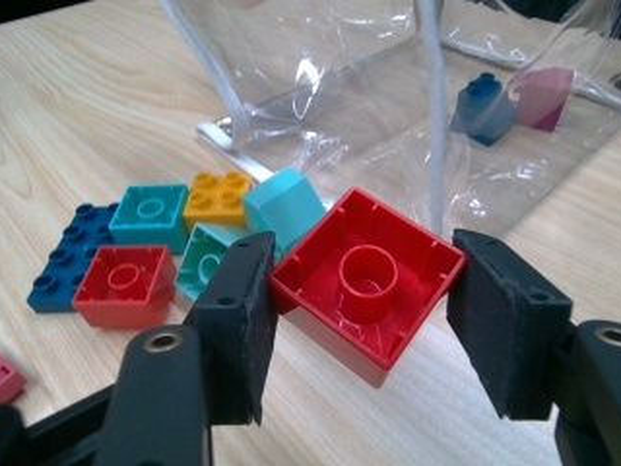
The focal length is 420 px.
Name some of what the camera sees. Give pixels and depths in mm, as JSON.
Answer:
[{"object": "red brick", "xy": [365, 280], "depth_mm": 99}]

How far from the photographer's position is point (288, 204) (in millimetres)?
205

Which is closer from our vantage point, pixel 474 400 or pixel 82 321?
pixel 474 400

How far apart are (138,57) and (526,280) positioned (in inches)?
16.23

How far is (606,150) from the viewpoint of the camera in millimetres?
267

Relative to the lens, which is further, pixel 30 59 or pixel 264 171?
pixel 30 59

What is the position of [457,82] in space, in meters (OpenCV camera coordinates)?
(0.119, -0.122, 0.336)

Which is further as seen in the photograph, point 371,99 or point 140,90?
point 140,90

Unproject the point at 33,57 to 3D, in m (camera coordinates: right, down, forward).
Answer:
(-0.258, -0.164, 0.404)

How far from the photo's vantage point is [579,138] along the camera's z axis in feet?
0.91

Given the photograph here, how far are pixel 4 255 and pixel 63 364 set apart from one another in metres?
0.08

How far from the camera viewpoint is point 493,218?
0.23 metres

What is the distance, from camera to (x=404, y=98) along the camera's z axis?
12.65 inches

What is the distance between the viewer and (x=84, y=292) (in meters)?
0.18

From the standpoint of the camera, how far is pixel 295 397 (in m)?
0.17

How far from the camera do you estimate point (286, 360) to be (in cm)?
17.8

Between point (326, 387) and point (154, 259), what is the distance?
0.10 m

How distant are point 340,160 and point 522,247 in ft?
0.39
